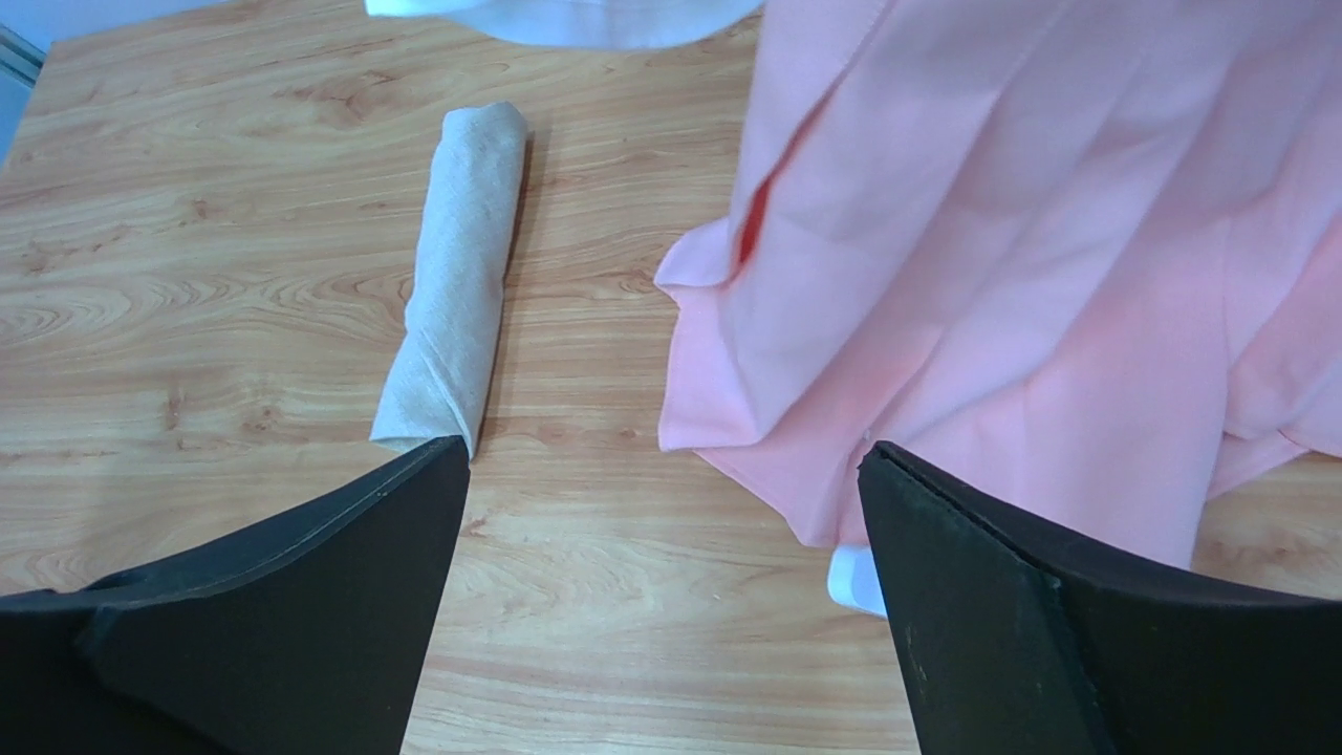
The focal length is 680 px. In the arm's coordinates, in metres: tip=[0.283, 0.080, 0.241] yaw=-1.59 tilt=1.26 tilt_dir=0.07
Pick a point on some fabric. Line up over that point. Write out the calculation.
Fabric: at (1009, 279)
Spot straight below the gripper: (782, 555)
Error right in the picture ~ 0.125 m
Error up in the picture ~ 0.124 m
Picture right, in the arm's axes = (cos(yaw), sin(yaw)) = (cos(-1.59), sin(-1.59)) = (-0.019, -1.000)
Picture up, in the arm's axes = (-sin(yaw), cos(yaw)) = (1.000, -0.019)
Move = error right * picture right + error up * picture up = 0.125 * (-0.019, -1.000) + 0.124 * (1.000, -0.019) = (0.122, -0.127) m
Target = tip + move = (0.283, 0.080) + (0.122, -0.127) = (0.405, -0.047) m
Distance to move = sqrt(0.122**2 + (-0.127)**2) = 0.176 m
Lined up before moving (within 0.02 m)? 0.176 >= 0.02, so no
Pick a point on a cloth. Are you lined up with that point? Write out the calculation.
Cloth: at (431, 407)
Spot straight below the gripper: (782, 555)
Error right in the picture ~ -0.200 m
Error up in the picture ~ 0.089 m
Picture right, in the arm's axes = (cos(yaw), sin(yaw)) = (cos(-1.59), sin(-1.59)) = (-0.019, -1.000)
Picture up, in the arm's axes = (-sin(yaw), cos(yaw)) = (1.000, -0.019)
Move = error right * picture right + error up * picture up = -0.200 * (-0.019, -1.000) + 0.089 * (1.000, -0.019) = (0.093, 0.198) m
Target = tip + move = (0.283, 0.080) + (0.093, 0.198) = (0.376, 0.278) m
Distance to move = sqrt(0.093**2 + 0.198**2) = 0.219 m
Lined up (within 0.02 m)? 0.219 >= 0.02, so no
